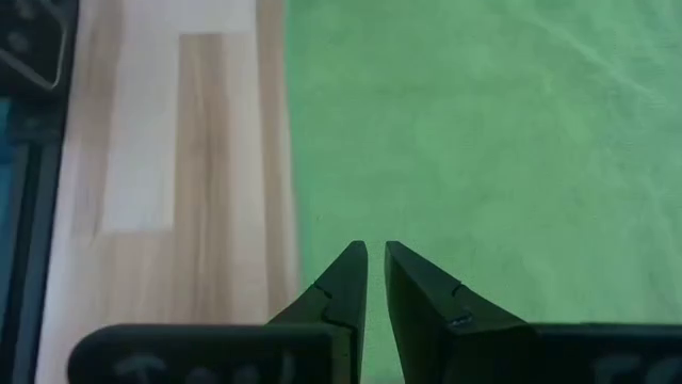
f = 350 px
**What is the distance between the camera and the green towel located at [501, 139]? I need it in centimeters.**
Close to 19.0 cm.

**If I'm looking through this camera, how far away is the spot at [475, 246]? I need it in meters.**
It's about 0.173 m away.

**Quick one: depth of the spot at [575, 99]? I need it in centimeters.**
20.0 cm, roughly.

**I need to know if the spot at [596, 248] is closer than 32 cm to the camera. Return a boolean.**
true

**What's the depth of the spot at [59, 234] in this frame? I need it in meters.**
Approximately 0.158 m.

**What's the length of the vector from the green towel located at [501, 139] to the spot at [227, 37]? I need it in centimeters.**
16.3 cm or so.

